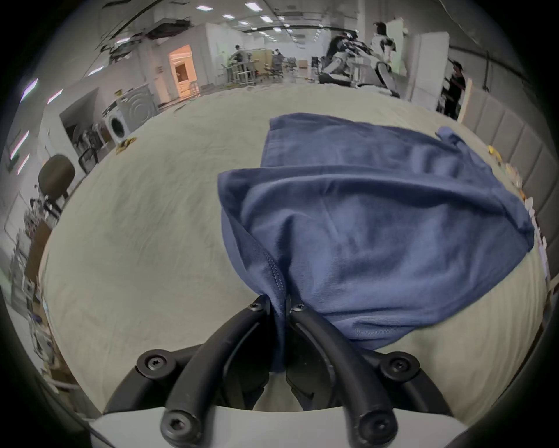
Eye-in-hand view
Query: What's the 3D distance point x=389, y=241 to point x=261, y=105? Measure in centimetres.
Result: It's about 41.0 cm.
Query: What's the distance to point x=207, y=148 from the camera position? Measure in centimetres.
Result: About 22.4 cm from the camera.
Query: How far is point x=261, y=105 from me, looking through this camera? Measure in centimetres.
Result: It's roughly 34.4 cm from the lens.
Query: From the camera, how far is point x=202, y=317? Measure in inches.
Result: The depth is 3.6 in.
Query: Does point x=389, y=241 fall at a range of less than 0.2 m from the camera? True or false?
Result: True
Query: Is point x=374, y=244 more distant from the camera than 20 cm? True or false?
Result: False
